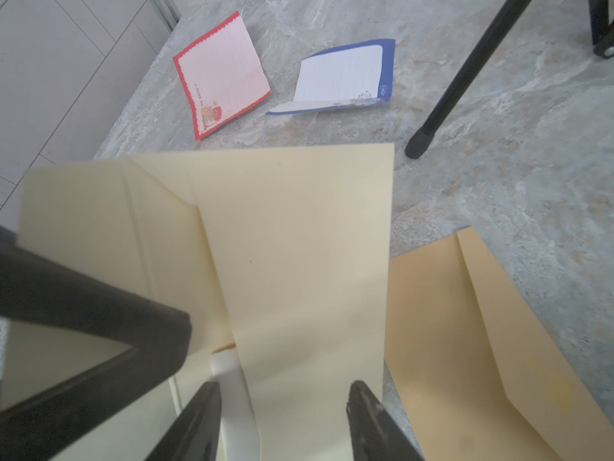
| the cream envelope at column 283, row 247 depth estimate | 91 mm |
| Cam-frame end effector up/down to face the cream envelope at column 283, row 247 | Up |
